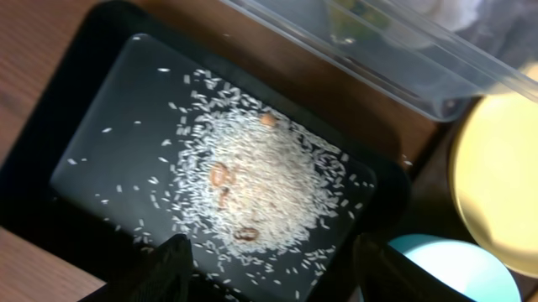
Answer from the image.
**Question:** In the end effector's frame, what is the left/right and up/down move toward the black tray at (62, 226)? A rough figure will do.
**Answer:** It's 7 inches to the left and 3 inches down.

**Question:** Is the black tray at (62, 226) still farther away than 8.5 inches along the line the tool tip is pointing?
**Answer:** No.

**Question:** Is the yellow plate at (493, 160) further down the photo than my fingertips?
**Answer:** No.

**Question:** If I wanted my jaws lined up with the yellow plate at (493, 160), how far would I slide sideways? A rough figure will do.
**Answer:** Approximately 8 inches to the right.

